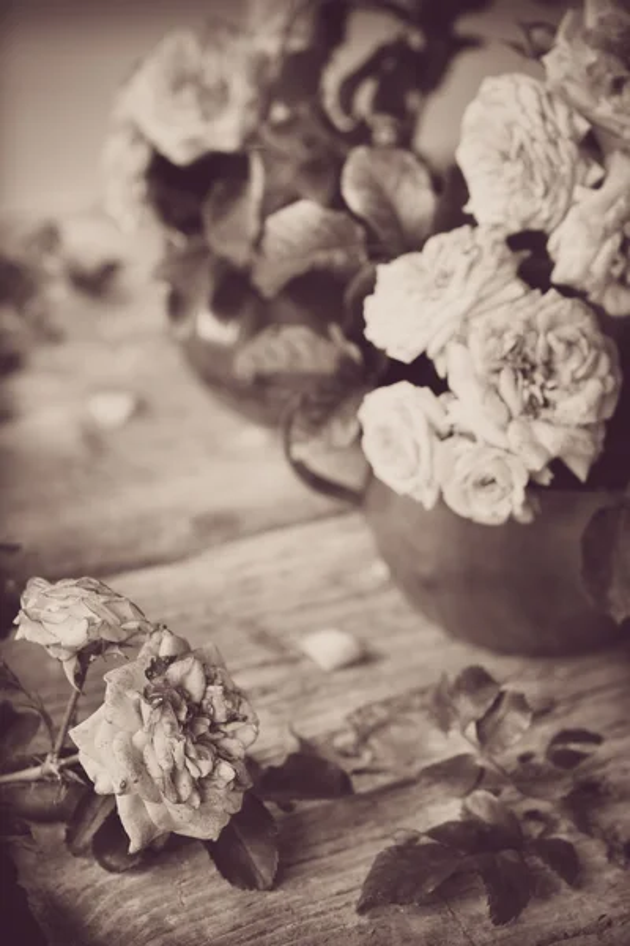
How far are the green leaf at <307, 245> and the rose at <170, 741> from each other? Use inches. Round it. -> ~10 in
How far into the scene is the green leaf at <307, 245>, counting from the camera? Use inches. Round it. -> ~29 in
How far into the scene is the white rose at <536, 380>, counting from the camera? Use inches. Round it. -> ~26 in
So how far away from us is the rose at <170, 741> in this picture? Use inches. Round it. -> ~24 in
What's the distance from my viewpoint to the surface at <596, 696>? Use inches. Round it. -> ~30 in
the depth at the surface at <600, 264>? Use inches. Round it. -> ~26 in
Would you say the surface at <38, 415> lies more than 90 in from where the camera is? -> No
